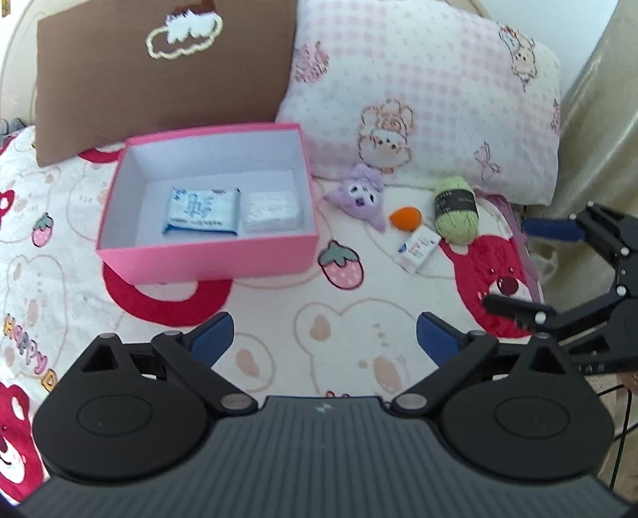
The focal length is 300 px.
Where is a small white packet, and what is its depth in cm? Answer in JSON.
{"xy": [424, 240], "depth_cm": 45.3}
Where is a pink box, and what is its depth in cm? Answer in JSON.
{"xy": [247, 157], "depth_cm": 46.2}
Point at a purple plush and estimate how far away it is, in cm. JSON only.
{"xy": [357, 195], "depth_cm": 45.5}
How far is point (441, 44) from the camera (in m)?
0.394
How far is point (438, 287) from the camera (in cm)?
43.1
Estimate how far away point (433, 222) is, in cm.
49.4
